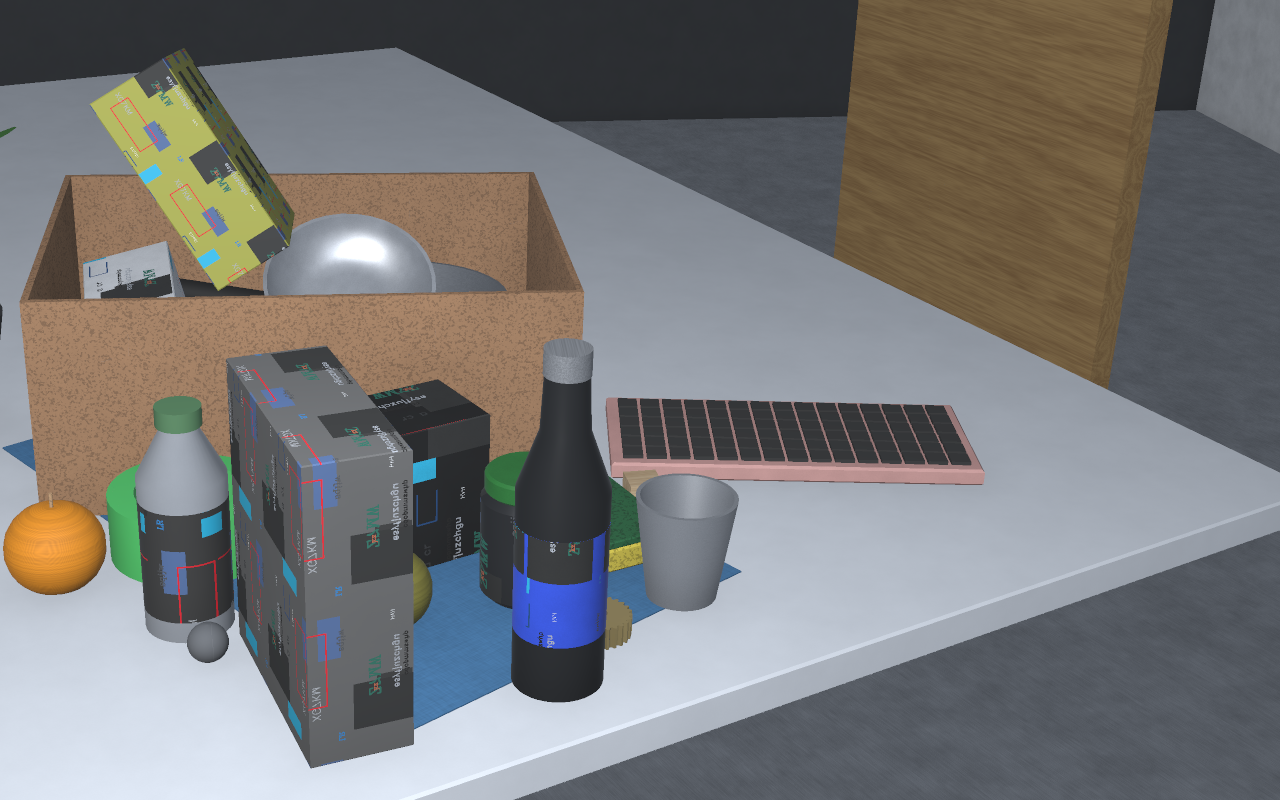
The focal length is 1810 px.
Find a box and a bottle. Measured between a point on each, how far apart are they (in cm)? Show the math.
Box: pixel (323, 551), depth ≈ 101.4 cm
Bottle: pixel (561, 539), depth ≈ 109.7 cm
Difference in the image plane ≈ 13.0 cm
Depth difference = 109.7 − 101.4 = 8.3 cm
Straight-line distance = √(difference in the image plane² + depth difference²) = √(13.0² + 8.3²) = 15.4 cm
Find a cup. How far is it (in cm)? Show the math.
Position in the image: (683, 543)
Opposite edges: (687, 474), (687, 610)
Span in the image = 610 − 474 = 136 px
Real span ≈ 9.7 cm
Distance = focal length × real span / span in the image = 1810 × 9.7 / 136 = 129.1 cm
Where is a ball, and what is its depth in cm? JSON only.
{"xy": [207, 642], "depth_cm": 115.4}
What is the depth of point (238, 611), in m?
1.193
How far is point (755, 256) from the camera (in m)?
1.943
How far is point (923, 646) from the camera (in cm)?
126.6
